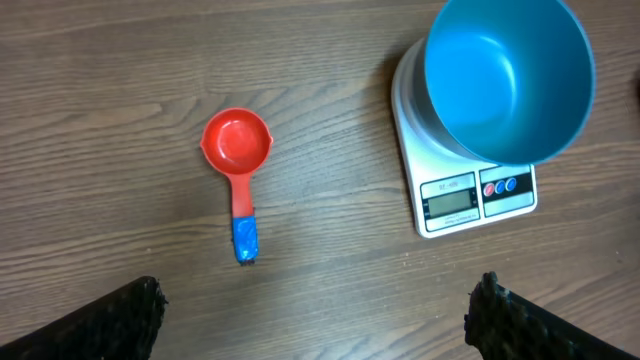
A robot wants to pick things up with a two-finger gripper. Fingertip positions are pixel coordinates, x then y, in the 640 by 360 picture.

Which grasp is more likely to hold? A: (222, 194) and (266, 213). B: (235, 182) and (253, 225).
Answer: A

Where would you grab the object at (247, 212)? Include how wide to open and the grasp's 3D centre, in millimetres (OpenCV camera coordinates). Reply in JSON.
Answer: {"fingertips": [[191, 149], [267, 181]], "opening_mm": 82, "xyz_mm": [-92, -16, 330]}

